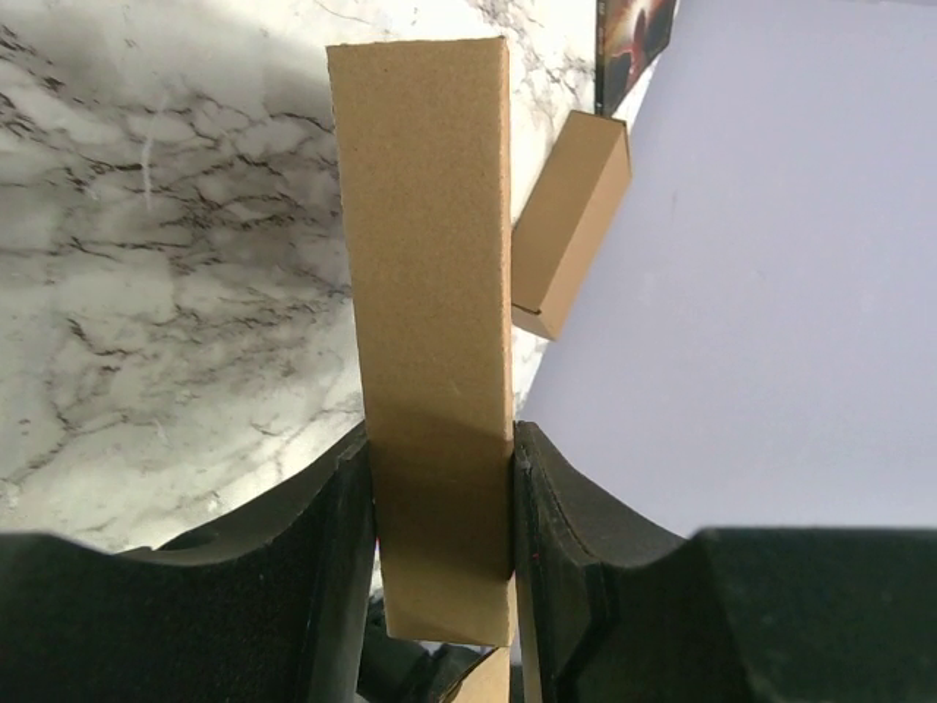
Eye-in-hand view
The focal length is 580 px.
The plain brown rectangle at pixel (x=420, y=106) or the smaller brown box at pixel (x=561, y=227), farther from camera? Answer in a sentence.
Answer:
Seen from the camera, of the plain brown rectangle at pixel (x=420, y=106) and the smaller brown box at pixel (x=561, y=227) the further one is the smaller brown box.
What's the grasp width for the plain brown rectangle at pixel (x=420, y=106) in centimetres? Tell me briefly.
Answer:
The plain brown rectangle at pixel (x=420, y=106) measures 3.0 cm across.
